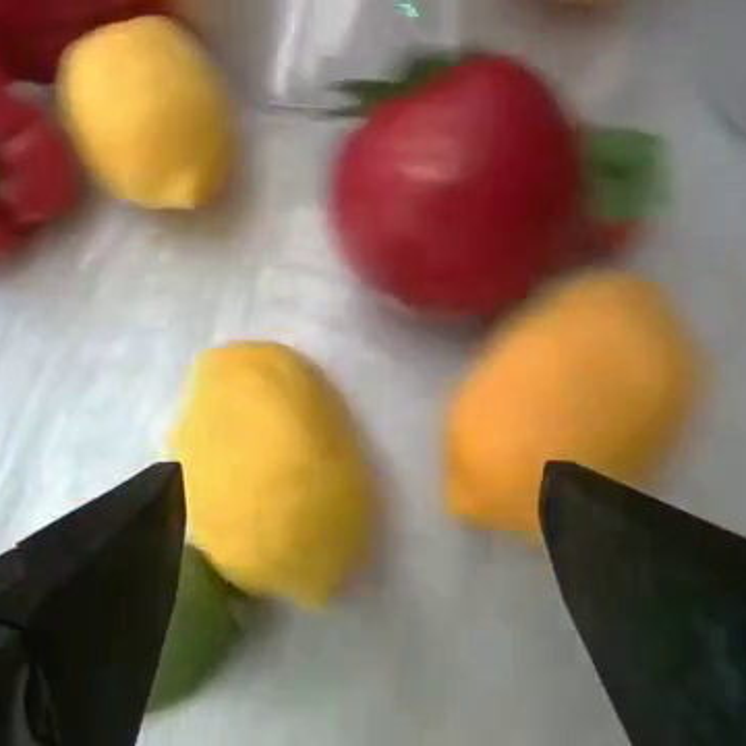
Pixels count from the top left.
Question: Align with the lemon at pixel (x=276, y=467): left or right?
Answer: left

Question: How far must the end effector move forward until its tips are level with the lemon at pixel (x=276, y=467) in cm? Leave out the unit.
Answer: 4.0

